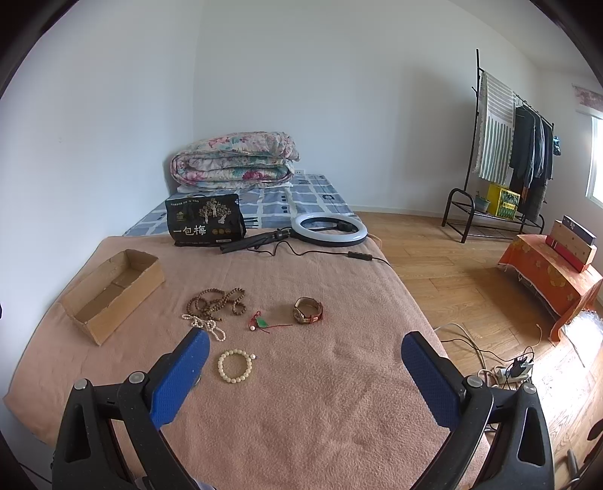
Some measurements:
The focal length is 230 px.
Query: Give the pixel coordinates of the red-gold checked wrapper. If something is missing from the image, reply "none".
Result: none
Query: Find the green pendant and give the pixel. If something is missing from the image, reply "none".
Result: column 260, row 323
Query: Along the viewing direction, how far away is point column 256, row 120? A rough figure will do.
Result: 5 ft
Query: Tell me the depth offset from the pink blanket located at column 320, row 396 to point column 271, row 141. A rough figure will do. If something is missing from the image, reply "none".
Result: 3 ft
Query: Could you estimate how far point column 439, row 102 is from the camera? A rough figure will do.
Result: 5 ft
